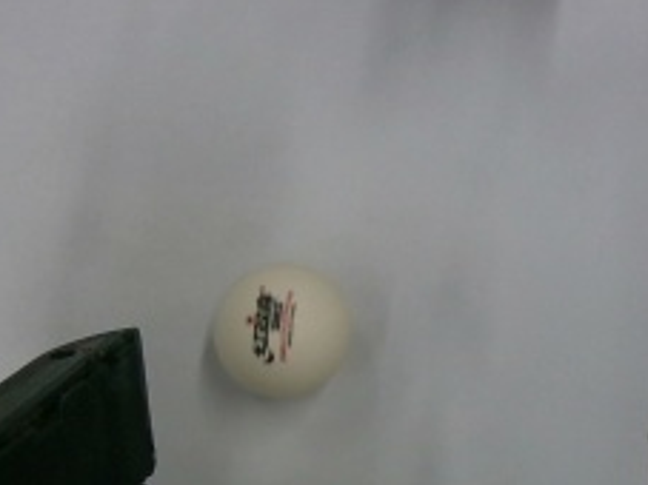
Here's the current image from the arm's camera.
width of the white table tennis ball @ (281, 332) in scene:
3.8 centimetres
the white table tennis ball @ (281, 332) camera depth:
16.9 centimetres
